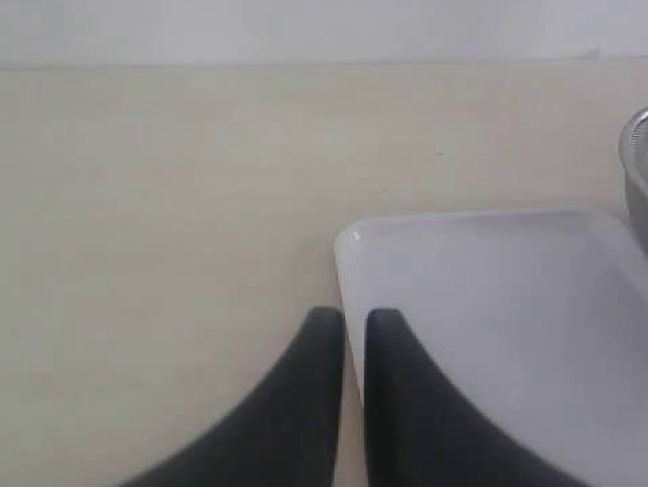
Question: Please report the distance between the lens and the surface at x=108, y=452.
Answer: Roughly 31.7 centimeters from the viewpoint.

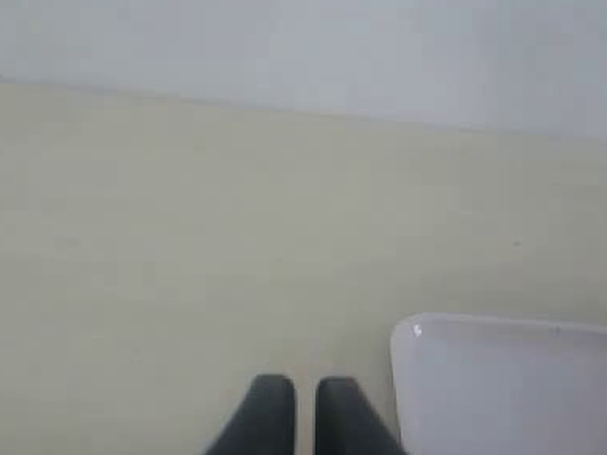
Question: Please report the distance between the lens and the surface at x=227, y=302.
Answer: Roughly 44.8 centimeters from the viewpoint.

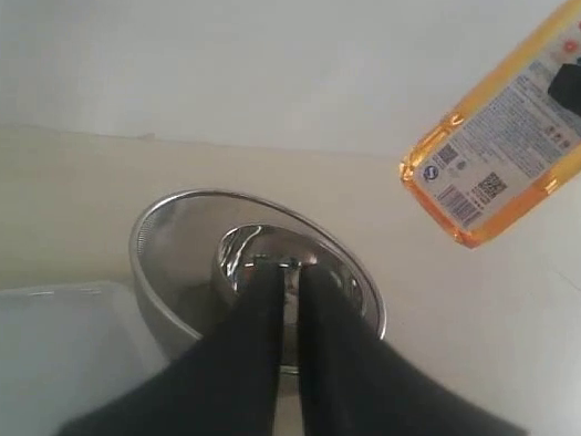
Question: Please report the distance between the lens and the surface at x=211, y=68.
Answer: Roughly 71.3 centimeters from the viewpoint.

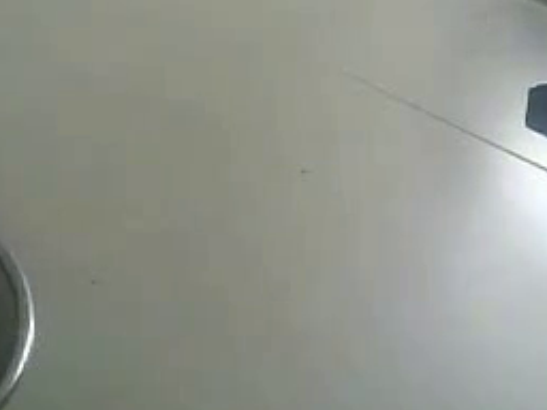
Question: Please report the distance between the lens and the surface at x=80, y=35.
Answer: Roughly 87.6 centimeters from the viewpoint.

